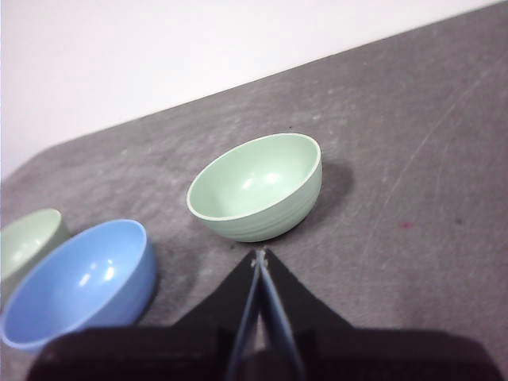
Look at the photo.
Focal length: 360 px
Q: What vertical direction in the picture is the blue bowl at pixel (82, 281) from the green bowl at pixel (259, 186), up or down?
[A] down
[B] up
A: A
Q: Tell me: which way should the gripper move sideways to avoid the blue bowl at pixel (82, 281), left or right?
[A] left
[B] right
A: B
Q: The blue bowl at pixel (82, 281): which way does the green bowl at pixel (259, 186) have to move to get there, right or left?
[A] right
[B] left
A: B
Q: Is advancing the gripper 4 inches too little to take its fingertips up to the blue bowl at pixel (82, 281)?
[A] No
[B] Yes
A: B
